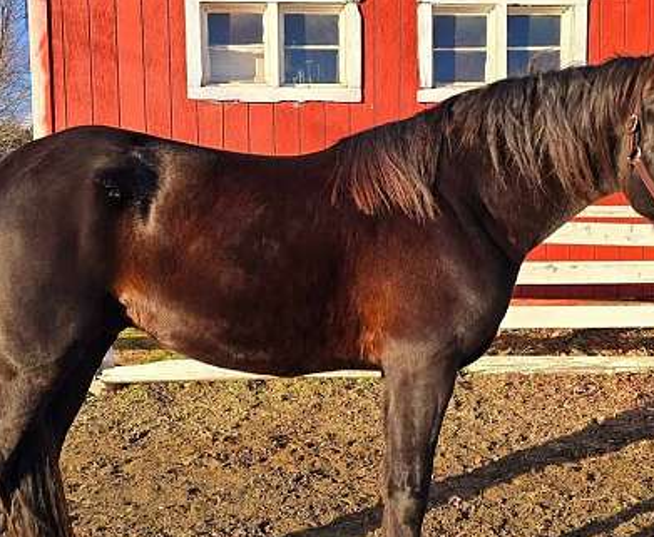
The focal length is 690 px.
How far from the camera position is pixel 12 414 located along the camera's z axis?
2.44 metres

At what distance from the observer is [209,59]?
6761 mm

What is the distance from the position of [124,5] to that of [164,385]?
3.58 metres

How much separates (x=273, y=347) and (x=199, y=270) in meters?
0.38

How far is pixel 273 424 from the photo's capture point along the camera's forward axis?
16.1ft

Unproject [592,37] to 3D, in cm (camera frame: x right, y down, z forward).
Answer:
(265, -230, 686)

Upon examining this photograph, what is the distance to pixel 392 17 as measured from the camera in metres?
6.71

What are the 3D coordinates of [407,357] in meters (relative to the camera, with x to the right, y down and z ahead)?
(0.28, 0.31, 2.39)

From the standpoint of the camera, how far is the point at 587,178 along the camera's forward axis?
2.57 metres

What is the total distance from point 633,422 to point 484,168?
10.3ft

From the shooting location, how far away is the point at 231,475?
4.04 m

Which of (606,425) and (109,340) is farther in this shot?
(606,425)

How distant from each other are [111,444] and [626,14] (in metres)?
6.17

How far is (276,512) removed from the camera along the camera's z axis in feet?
11.6

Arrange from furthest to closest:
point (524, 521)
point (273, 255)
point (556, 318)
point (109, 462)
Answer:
point (556, 318) → point (109, 462) → point (524, 521) → point (273, 255)

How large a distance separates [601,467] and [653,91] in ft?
8.44

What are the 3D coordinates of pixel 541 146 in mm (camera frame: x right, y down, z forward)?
(791, -451, 2546)

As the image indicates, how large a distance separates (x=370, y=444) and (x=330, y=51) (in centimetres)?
406

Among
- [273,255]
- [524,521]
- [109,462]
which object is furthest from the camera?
[109,462]

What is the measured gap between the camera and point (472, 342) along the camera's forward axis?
2.43m

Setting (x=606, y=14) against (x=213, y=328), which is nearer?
(x=213, y=328)

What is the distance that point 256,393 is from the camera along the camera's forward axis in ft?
18.1
